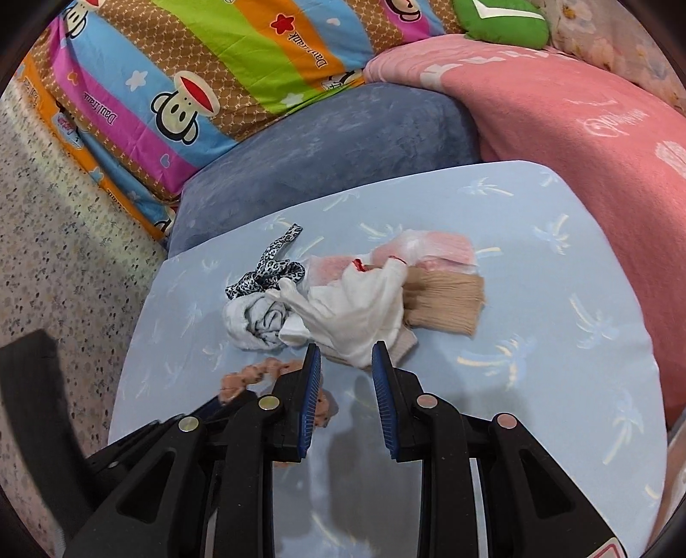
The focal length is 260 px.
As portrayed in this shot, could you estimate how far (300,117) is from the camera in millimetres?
633

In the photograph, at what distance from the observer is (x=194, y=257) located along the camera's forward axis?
386 millimetres

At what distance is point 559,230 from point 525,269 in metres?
0.06

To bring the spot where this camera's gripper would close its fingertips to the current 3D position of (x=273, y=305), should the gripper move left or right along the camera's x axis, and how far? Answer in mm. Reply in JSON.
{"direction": "left", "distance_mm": 58}

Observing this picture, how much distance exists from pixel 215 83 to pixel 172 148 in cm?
22.3

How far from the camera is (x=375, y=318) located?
0.520 ft

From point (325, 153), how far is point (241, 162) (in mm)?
261

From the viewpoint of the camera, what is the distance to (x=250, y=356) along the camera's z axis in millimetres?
230

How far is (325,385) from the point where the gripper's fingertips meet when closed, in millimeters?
72

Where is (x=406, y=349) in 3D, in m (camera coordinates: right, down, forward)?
(0.041, 0.040, 0.169)

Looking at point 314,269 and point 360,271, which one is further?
point 314,269

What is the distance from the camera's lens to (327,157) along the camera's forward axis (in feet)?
1.47

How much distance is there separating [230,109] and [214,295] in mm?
599

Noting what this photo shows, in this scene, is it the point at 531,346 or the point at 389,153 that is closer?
the point at 531,346

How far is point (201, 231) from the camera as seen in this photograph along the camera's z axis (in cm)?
45.0

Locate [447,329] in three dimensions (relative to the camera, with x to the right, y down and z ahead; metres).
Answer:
(0.071, 0.028, 0.173)

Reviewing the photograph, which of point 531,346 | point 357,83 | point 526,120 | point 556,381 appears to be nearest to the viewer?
point 556,381

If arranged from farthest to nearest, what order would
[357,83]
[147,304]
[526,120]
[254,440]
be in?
[357,83] > [147,304] > [526,120] > [254,440]

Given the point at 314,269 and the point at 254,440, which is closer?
the point at 254,440

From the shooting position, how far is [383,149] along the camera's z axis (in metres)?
0.45

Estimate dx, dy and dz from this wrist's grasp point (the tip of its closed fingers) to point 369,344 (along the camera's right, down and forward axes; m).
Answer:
(0.014, -0.001, 0.036)

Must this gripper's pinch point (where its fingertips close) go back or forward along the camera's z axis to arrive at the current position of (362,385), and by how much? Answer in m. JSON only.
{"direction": "forward", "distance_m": 0.050}

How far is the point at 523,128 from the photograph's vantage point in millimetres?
287

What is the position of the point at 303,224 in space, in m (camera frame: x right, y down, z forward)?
(-0.048, -0.076, 0.305)

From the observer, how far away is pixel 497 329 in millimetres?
164

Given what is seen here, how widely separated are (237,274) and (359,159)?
1.022ft

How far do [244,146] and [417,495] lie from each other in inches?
32.36
